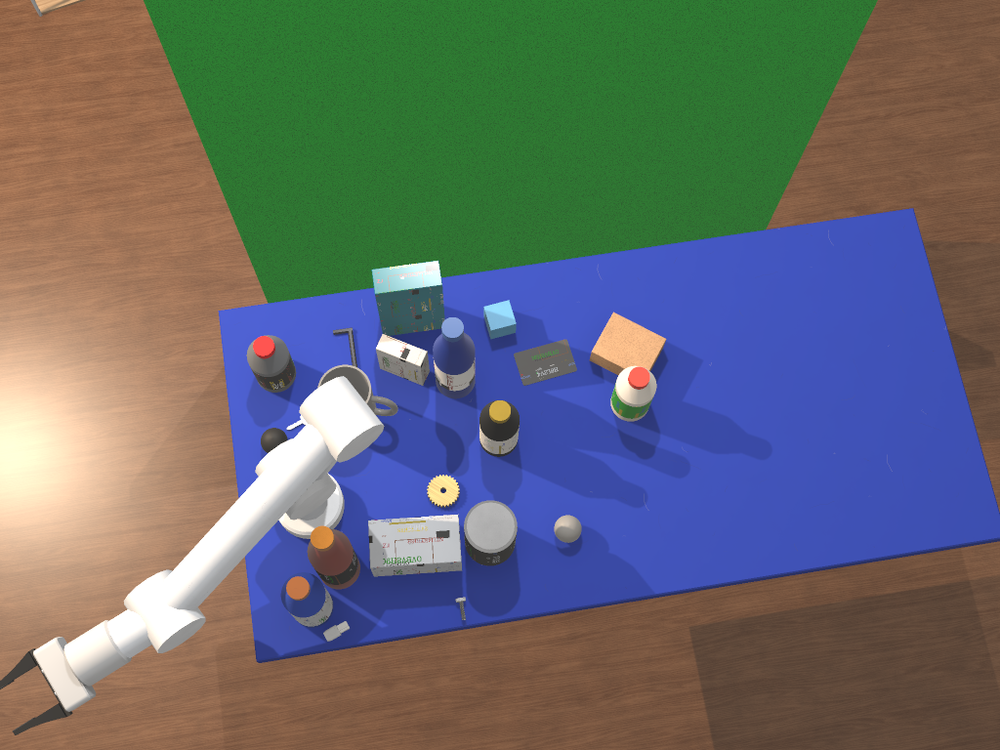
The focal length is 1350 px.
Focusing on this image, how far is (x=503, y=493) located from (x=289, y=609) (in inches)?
14.48

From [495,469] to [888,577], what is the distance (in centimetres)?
124.1

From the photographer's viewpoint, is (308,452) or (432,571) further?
(432,571)

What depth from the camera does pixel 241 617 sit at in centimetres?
283.6

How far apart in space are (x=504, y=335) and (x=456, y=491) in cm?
25.7

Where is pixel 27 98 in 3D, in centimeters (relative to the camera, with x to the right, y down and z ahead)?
(-111.8, -65.6, 320.6)

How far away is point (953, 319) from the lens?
10.061 ft

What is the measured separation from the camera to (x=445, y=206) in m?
2.663

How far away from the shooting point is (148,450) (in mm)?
2945

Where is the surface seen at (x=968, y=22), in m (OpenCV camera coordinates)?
(1.144, -0.860, 3.308)

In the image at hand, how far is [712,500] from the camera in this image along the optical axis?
1999mm

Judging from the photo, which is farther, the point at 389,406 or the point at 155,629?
the point at 389,406

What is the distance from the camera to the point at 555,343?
2.071m

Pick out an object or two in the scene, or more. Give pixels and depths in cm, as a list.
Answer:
- plug (336,631): 192.0 cm
- box (626,346): 202.7 cm

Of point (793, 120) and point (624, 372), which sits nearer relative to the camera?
point (624, 372)

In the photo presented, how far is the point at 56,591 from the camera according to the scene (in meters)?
2.847

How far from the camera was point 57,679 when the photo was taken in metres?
1.790

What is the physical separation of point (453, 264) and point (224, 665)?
975 mm
